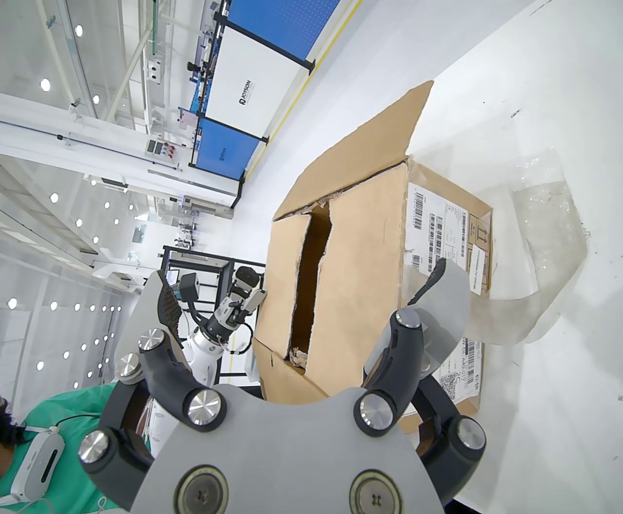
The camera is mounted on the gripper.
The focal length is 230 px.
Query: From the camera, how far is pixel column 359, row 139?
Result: 11.0 inches
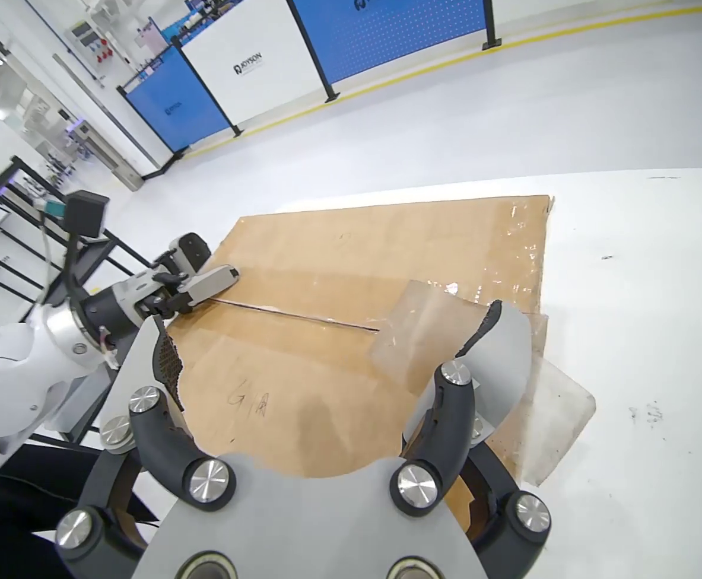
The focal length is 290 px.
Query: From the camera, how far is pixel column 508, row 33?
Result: 81.3 inches
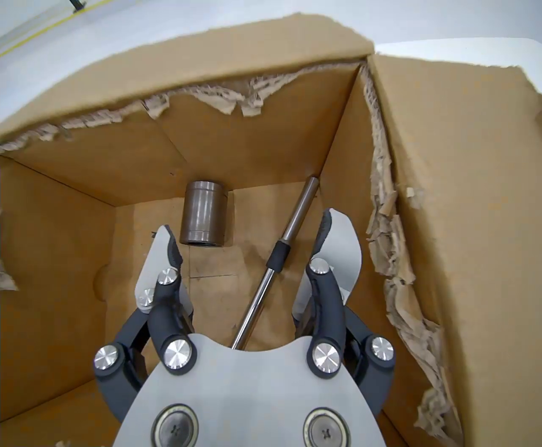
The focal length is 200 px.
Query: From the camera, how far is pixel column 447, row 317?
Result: 3.0 inches
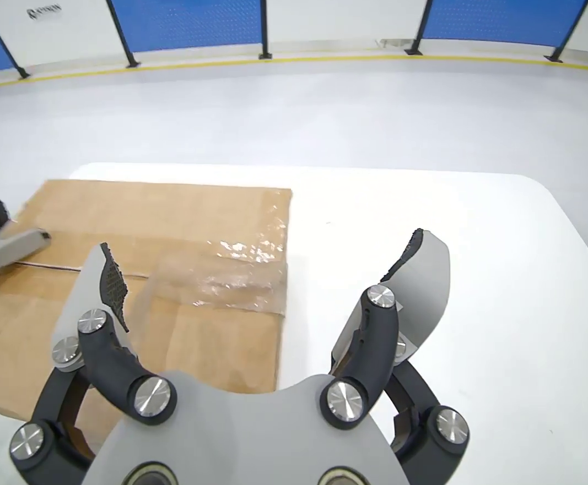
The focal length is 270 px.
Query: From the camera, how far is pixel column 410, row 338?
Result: 3.4 inches
